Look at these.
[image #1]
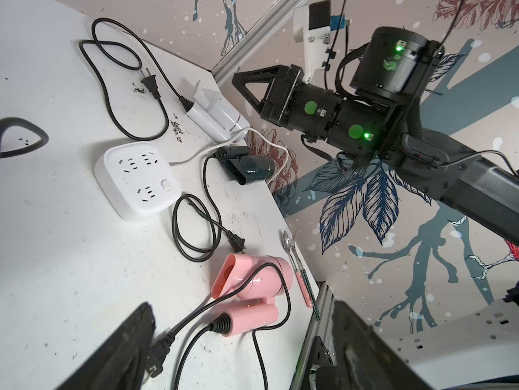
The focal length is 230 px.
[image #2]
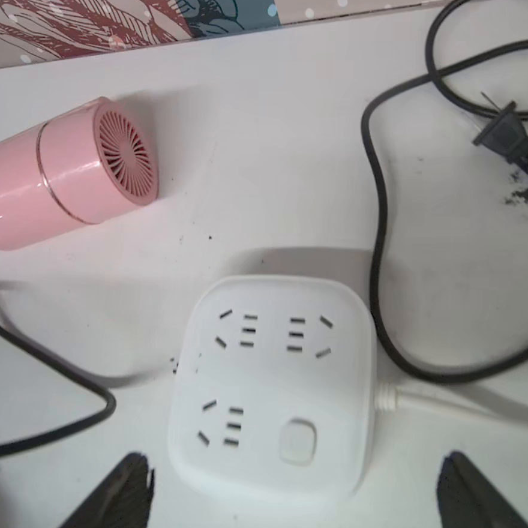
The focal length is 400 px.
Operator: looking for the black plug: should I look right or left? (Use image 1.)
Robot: Left
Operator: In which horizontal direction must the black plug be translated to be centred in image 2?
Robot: Left
